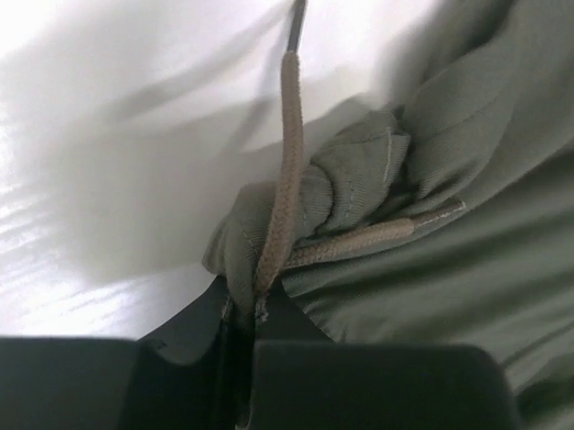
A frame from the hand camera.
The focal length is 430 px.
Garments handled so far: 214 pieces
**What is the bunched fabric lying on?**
The fabric is lying on a pale, slightly shiny surface.

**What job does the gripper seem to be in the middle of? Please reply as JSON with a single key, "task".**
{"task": "handling a piece of fabric with a cord on it"}

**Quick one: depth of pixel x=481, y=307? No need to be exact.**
about 19 cm

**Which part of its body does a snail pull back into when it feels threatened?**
A snail pulls back into its shell.

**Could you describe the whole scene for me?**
A close-up shows a dark grey-green piece of fabric, gathered and wrinkled, with a brown braided cord against it. It rests on a bright, whitish surface with soft shadows. The dark jaws of a gripper reach in from the bottom edge.

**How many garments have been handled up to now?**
214 pieces

